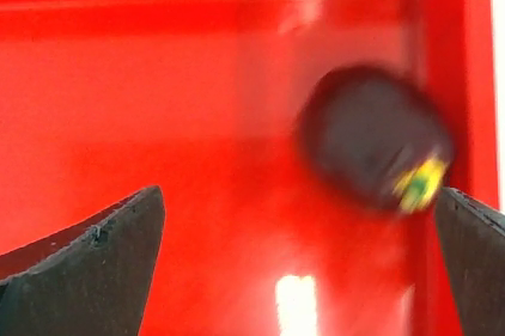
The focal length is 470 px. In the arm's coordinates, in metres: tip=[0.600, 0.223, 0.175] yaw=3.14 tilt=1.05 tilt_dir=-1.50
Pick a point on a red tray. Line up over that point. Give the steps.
Red tray: at (94, 94)
Going straight down, the gripper lands at: (331, 204)
Offset right in the image ≈ -0.156 m
Offset up in the image ≈ 0.074 m
Image right, in the arm's axes = (cos(yaw), sin(yaw)) = (cos(3.14), sin(3.14)) = (-1.000, 0.002)
Image up, in the arm's axes = (-sin(yaw), cos(yaw)) = (-0.002, -1.000)
Move = offset right * image right + offset up * image up = -0.156 * (-1.000, 0.002) + 0.074 * (-0.002, -1.000) = (0.156, -0.074) m
Target = tip + move = (0.600, 0.223) + (0.156, -0.074) = (0.756, 0.149) m
Distance to move = sqrt(0.156^2 + (-0.074)^2) = 0.173 m
Lined up already (within 0.02 m)? 0.173 >= 0.02, so no
